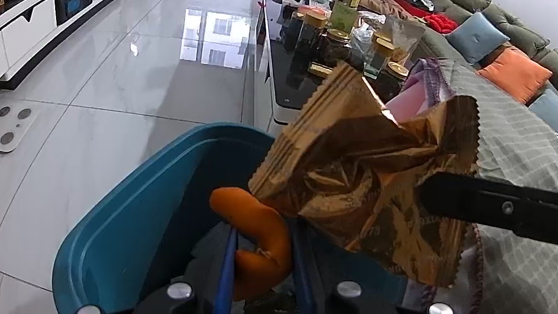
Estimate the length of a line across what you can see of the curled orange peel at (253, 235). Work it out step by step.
True size: about 4.4 cm
Endpoints: (241, 188), (268, 290)
Apparent size = sqrt((268 - 241)^2 + (290 - 188)^2) = 106 px
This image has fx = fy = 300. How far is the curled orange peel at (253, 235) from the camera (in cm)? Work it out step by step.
Distance = focal length * true size / apparent size = 300 * 4.4 / 106 = 12.5 cm
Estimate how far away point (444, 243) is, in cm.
11.1
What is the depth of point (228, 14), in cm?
214.5
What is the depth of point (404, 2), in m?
2.170
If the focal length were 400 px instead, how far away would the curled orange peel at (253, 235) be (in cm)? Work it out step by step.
Distance = focal length * true size / apparent size = 400 * 4.4 / 106 = 16.6 cm
